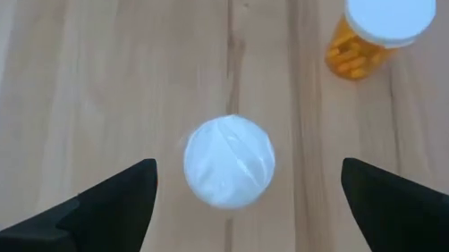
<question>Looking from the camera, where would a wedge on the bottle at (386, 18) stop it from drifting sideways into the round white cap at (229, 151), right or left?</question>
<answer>Left</answer>
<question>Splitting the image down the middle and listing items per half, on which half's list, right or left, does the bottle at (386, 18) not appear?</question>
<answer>Left</answer>
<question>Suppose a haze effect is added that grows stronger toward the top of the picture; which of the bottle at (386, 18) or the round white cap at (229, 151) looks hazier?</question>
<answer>The bottle</answer>
